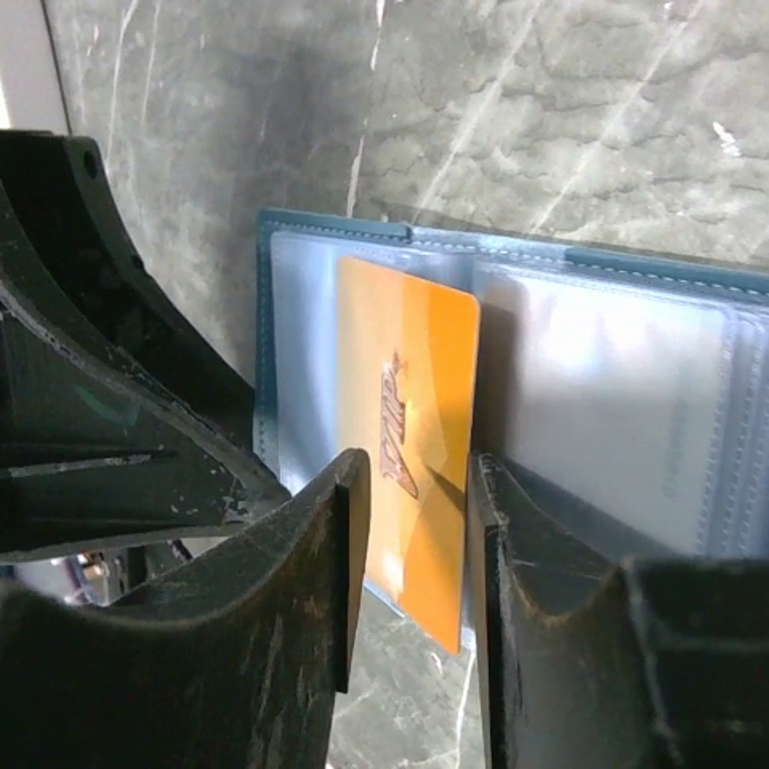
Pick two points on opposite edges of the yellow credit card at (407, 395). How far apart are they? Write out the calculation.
Physical size ≈ 8.4 cm
Edge pixels: (407, 276), (407, 614)
Apparent size = 614 - 276 = 338 px
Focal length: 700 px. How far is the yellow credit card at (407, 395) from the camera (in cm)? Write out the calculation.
Depth = focal length * physical size / apparent size = 700 * 8.4 / 338 = 17.4 cm
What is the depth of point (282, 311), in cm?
20.4
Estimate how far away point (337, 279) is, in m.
0.180
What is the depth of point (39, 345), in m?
0.164
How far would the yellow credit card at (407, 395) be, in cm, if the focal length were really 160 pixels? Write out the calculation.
Depth = focal length * physical size / apparent size = 160 * 8.4 / 338 = 4.0 cm
